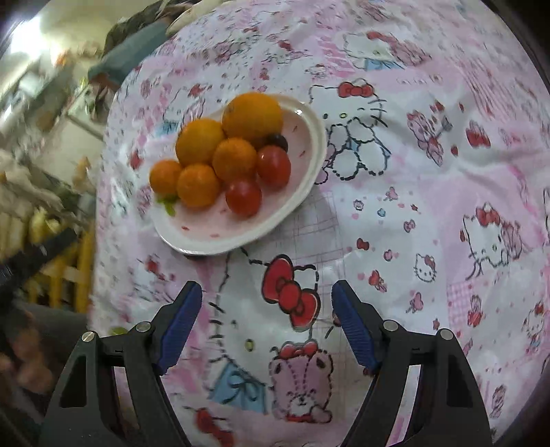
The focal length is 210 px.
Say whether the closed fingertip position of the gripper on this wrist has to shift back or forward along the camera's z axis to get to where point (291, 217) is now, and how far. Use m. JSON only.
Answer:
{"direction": "forward", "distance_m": 0.035}

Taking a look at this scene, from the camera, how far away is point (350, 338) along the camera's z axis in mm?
84

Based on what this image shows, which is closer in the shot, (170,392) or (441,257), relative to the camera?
(441,257)

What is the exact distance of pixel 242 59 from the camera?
281 millimetres

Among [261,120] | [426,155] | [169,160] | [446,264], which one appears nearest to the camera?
[446,264]

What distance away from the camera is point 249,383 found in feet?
0.420

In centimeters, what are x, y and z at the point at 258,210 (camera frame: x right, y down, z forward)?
(-0.7, -1.6, 18.2)

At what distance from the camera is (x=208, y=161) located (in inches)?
7.98

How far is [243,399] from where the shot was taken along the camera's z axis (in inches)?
4.82

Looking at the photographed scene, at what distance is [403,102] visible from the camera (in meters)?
0.142

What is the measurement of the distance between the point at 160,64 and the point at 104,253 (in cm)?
46.0

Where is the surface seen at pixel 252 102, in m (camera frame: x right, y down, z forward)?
(-0.013, -0.119, 0.175)

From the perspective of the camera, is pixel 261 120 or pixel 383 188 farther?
pixel 261 120

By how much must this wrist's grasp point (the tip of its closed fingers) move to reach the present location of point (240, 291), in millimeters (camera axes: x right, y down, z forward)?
(-23, 14, 38)

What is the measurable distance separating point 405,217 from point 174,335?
15.3 cm

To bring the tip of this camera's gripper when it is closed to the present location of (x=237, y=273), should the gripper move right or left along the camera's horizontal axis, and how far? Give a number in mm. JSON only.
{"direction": "left", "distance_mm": 25}

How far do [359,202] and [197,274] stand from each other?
0.153 m

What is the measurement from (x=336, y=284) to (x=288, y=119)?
0.171m

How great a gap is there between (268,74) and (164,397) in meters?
0.336

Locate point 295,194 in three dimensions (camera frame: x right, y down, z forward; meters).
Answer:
(0.021, -0.025, 0.151)

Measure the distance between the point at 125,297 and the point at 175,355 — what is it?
0.193m

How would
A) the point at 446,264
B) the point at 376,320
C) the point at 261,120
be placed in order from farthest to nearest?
1. the point at 261,120
2. the point at 446,264
3. the point at 376,320

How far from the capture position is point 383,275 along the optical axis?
117 millimetres

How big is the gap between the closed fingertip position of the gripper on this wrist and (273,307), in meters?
0.029

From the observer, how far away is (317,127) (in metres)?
0.167

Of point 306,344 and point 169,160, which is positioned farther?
point 169,160

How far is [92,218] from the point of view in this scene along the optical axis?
1.378 m
